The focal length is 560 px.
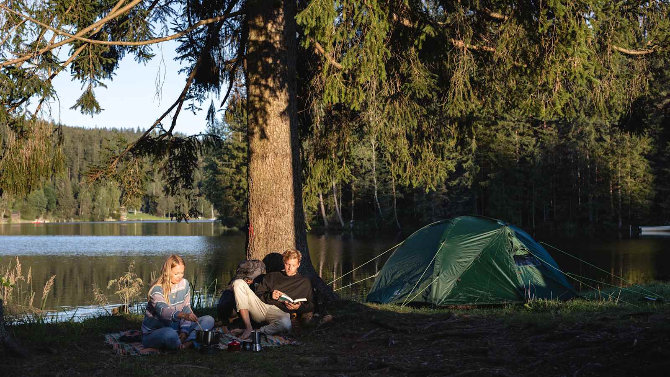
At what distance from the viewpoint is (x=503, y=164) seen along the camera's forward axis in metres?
43.7

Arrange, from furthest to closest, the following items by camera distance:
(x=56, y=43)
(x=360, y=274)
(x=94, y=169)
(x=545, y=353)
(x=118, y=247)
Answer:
(x=118, y=247) > (x=360, y=274) > (x=94, y=169) > (x=56, y=43) > (x=545, y=353)

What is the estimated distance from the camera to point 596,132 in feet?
143

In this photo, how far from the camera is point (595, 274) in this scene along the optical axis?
18969 mm

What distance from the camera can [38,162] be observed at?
7832mm

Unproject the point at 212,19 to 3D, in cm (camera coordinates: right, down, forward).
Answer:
(-190, -261, 866)

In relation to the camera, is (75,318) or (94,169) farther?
(75,318)

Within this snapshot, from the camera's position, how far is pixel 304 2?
908 cm

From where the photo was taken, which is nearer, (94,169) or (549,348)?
(549,348)

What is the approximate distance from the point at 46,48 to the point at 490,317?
6591 millimetres

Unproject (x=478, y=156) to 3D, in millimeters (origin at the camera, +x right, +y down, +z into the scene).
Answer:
(11537, -2603, 44875)

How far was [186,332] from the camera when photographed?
5.85 meters

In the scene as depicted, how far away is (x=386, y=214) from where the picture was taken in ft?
165

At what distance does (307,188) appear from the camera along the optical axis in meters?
10.8

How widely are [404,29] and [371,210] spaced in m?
50.3

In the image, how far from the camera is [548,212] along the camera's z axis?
161ft

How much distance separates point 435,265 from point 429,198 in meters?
36.4

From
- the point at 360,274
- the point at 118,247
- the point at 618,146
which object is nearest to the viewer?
the point at 360,274

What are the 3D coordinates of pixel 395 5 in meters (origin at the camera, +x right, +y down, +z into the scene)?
(0.92, -2.78, 8.49)

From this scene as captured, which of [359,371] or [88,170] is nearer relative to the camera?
[359,371]

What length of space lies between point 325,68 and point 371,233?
3899cm

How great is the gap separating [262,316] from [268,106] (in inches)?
115

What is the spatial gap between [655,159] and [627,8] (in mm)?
43741
